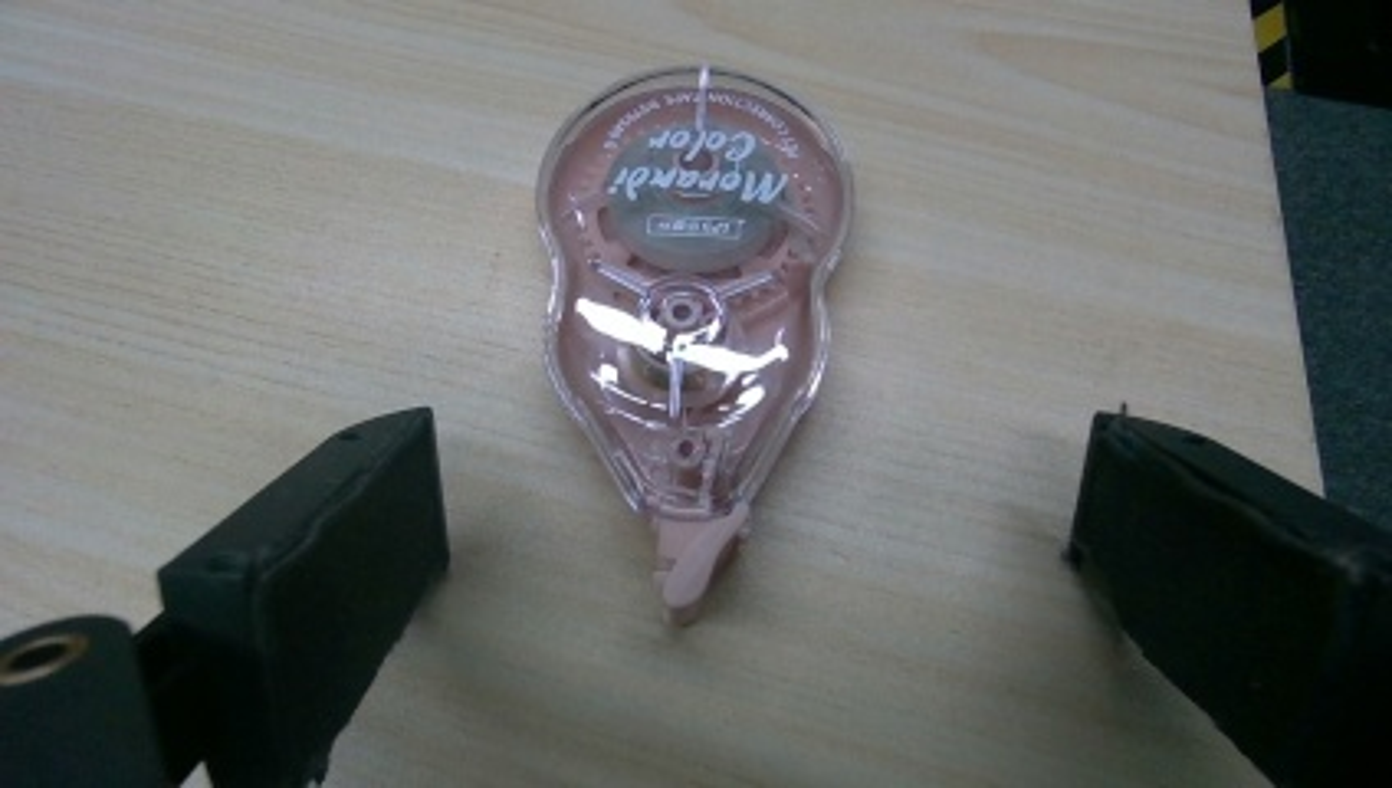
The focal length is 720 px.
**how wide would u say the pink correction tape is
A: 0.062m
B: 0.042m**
B

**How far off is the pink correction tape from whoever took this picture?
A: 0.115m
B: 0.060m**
A

